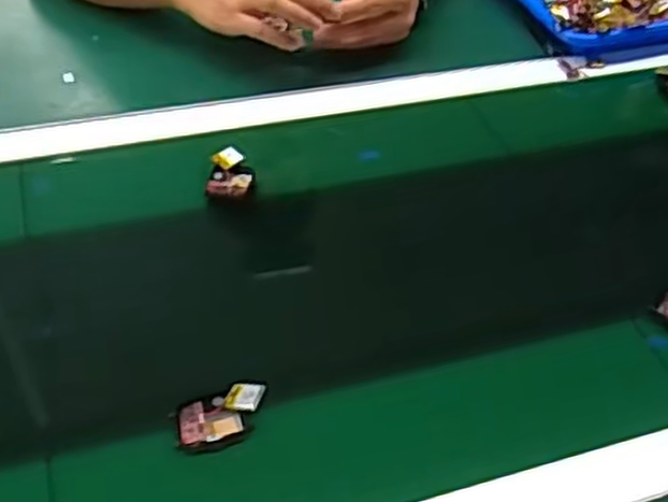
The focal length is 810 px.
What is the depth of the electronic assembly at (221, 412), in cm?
51.1
